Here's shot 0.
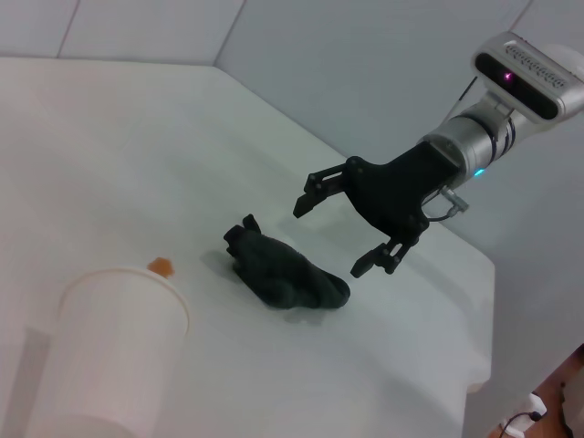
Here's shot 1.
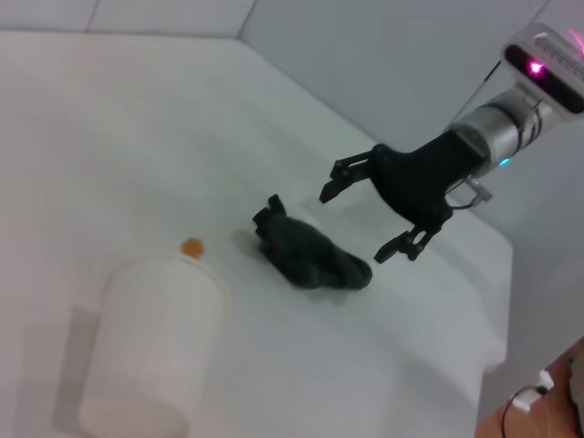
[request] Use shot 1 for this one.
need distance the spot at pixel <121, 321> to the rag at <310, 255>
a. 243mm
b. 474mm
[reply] a.
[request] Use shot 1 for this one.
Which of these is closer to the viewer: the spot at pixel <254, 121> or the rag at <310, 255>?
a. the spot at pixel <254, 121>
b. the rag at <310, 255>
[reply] b.
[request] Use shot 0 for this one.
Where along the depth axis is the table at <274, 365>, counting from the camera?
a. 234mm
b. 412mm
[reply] b.
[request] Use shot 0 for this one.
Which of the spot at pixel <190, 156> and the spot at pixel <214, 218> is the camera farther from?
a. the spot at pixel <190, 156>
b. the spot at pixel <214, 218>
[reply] a.
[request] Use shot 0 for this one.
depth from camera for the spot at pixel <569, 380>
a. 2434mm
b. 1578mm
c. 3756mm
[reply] a.
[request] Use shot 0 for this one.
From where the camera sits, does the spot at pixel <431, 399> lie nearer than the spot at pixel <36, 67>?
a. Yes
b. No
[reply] a.
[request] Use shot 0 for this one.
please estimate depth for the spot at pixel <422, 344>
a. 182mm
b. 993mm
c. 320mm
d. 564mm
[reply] d.
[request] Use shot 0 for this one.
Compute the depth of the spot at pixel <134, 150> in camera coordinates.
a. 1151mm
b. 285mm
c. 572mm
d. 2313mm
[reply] c.
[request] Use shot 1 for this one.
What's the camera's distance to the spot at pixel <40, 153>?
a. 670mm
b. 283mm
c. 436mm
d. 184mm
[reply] c.
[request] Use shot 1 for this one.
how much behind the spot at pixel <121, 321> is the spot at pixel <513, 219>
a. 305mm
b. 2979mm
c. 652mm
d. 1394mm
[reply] c.
